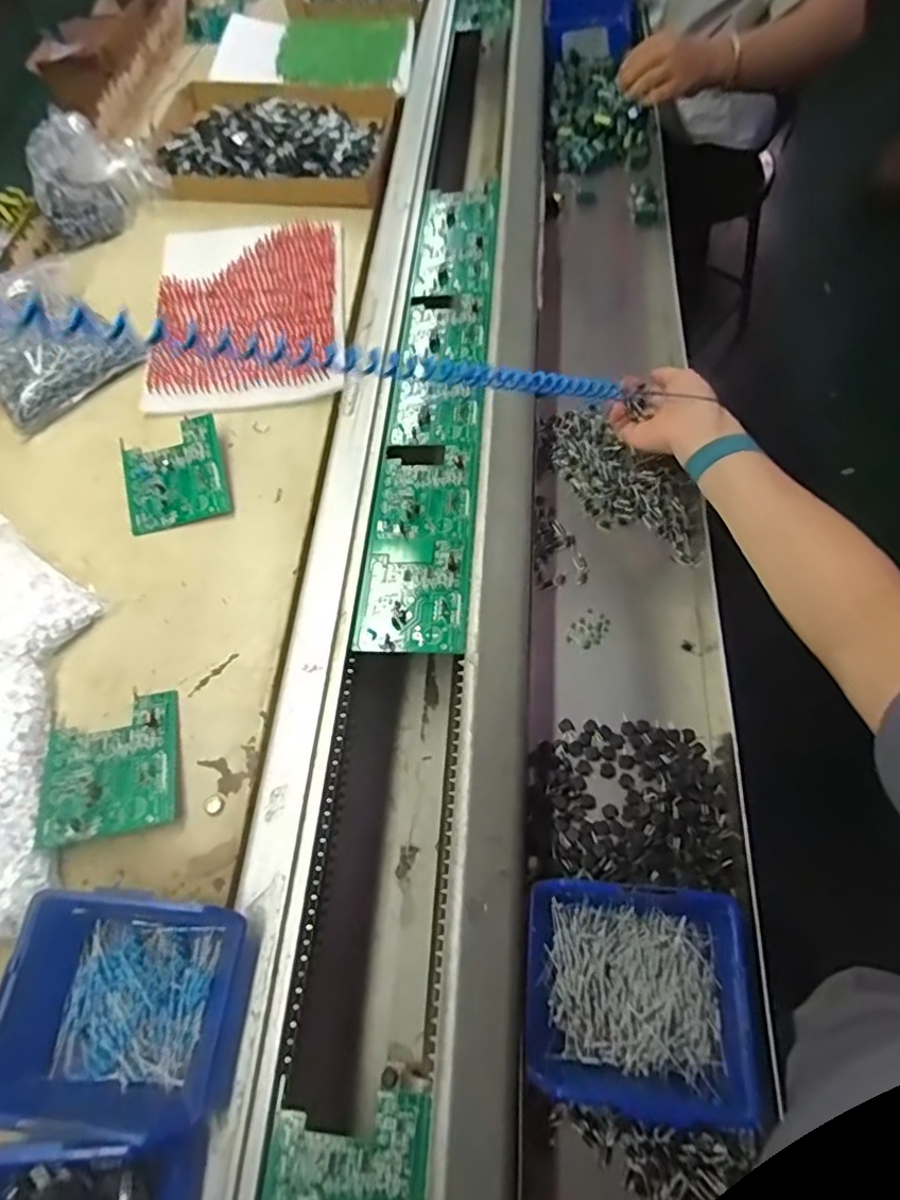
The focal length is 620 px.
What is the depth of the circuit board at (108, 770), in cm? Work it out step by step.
Edges: (174, 691), (38, 847)
True span: about 16.1 cm
Span in pixels = sqrt((174 - 38)^2 + (847 - 691)^2) = 207 px
Depth = focal length * true span / span in pixels = 620 * 16.1 / 207 = 48.2 cm
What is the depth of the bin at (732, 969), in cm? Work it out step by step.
Edges: (646, 887), (646, 1125)
True span: about 15.3 cm
Span in pixels = 1125 - 887 = 238 px
Depth = focal length * true span / span in pixels = 620 * 15.3 / 238 = 39.9 cm
